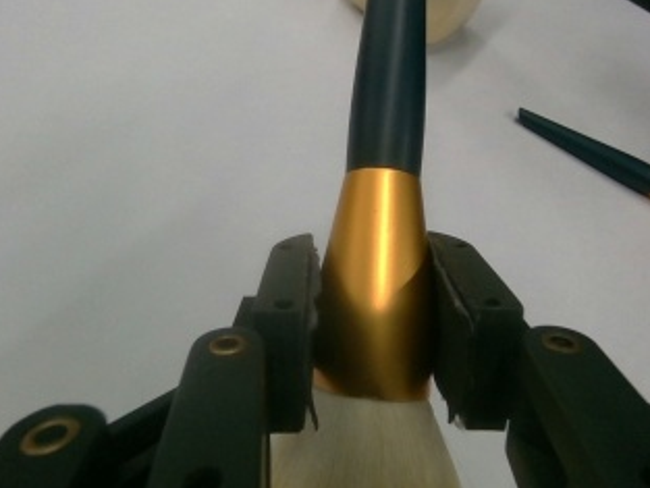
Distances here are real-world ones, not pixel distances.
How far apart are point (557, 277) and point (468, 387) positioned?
195mm

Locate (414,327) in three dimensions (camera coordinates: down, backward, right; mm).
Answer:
(15, -80, 16)

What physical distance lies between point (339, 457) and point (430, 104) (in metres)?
0.253

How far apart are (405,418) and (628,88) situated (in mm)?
398

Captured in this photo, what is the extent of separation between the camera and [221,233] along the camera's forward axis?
0.650ft

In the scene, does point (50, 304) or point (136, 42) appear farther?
point (136, 42)

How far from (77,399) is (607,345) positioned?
234 millimetres

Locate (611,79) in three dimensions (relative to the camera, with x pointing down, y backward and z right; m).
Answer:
(-0.133, -0.361, 0.232)

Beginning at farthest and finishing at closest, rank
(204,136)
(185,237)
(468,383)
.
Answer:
(204,136) → (185,237) → (468,383)

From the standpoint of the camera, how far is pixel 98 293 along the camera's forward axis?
171 mm

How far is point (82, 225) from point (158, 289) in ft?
0.140

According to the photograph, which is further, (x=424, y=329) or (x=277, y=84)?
(x=277, y=84)

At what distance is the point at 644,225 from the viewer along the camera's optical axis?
27.7cm

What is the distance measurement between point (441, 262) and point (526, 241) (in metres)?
0.184

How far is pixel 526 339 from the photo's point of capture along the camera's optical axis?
64 mm

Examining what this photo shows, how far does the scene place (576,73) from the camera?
1.156ft

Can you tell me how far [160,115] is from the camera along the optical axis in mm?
224

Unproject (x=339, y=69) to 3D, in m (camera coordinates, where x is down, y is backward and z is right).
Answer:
(-0.108, -0.279, 0.009)

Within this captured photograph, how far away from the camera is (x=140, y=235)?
188 millimetres

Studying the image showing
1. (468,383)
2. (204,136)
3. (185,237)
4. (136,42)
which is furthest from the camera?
(136,42)

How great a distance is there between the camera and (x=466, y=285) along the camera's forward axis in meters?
0.072

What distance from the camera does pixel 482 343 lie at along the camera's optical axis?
6.6cm

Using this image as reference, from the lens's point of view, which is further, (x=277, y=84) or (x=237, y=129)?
(x=277, y=84)
